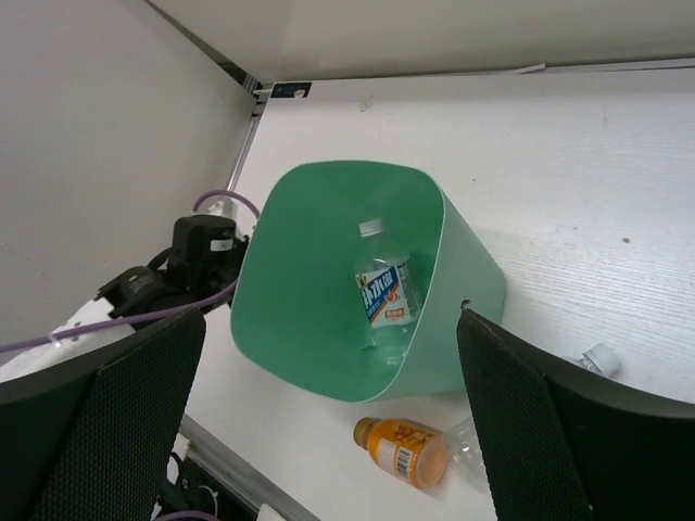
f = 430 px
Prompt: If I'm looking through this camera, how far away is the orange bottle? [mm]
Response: 487 millimetres

